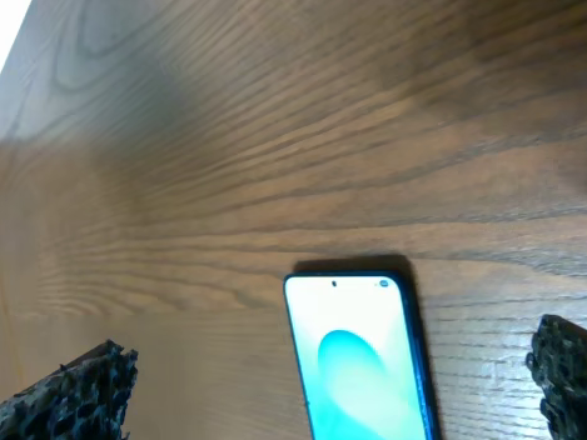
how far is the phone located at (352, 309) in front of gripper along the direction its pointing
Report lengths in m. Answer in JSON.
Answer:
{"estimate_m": 0.081}
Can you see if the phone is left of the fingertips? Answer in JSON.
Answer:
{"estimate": false}
